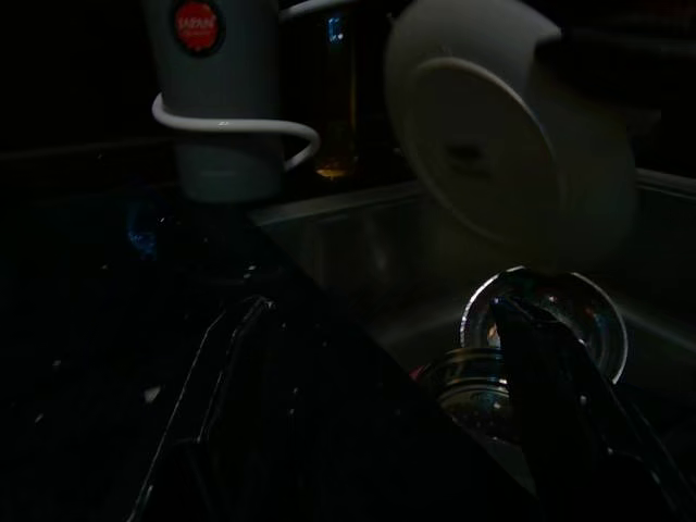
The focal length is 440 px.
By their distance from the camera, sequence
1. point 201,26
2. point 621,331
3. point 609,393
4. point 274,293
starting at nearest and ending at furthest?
point 609,393, point 274,293, point 201,26, point 621,331

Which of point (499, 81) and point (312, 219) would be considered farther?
point (312, 219)

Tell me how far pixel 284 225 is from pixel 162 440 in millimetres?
403

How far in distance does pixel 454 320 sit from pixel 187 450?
55.3 cm

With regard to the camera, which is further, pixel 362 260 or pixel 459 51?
pixel 362 260

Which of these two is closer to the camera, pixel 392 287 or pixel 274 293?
pixel 274 293

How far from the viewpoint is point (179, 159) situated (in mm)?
436

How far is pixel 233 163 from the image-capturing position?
427 millimetres

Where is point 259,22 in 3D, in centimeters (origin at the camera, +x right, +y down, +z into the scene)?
(-8.1, -20.6, 38.4)

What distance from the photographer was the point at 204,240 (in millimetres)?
353

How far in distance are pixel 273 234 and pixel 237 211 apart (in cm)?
4.4

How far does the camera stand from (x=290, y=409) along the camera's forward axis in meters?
0.179

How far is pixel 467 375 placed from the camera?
0.444 meters

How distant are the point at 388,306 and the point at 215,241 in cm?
27.2

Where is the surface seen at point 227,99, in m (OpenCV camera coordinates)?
(-0.112, -0.143, 0.398)

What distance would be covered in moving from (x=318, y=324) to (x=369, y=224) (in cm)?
28.6

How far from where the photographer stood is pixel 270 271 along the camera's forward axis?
302 millimetres

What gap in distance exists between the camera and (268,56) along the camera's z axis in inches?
15.90

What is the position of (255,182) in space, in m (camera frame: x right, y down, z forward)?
(-0.098, -0.076, 0.444)

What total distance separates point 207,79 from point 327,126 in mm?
149

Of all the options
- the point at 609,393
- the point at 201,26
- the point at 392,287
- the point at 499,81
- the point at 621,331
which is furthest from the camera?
the point at 392,287

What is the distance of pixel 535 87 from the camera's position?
0.642ft

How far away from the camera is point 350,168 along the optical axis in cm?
52.7
